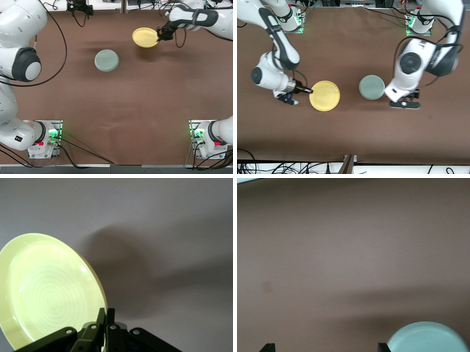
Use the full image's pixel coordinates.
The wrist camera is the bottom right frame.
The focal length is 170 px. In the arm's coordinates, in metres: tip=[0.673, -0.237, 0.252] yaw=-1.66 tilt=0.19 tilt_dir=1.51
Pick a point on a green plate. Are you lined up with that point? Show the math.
Green plate: at (429, 351)
Going straight down, the gripper lands at: (354, 297)
Error right in the picture ≈ 0.167 m
Error up in the picture ≈ -0.113 m
Picture right, in the arm's axes = (cos(yaw), sin(yaw)) = (cos(-1.66), sin(-1.66)) = (-0.089, -0.996)
Picture up, in the arm's axes = (-sin(yaw), cos(yaw)) = (0.996, -0.089)
Move = error right × picture right + error up × picture up = 0.167 × (-0.089, -0.996) + (-0.113) × (0.996, -0.089) = (-0.127, -0.156) m
New position = tip + move = (0.673, -0.237) + (-0.127, -0.156) = (0.546, -0.393) m
Length of the move = √((-0.127)² + (-0.156)²) = 0.201 m
Lined up (within 0.02 m)? 0.201 ≥ 0.02, so no
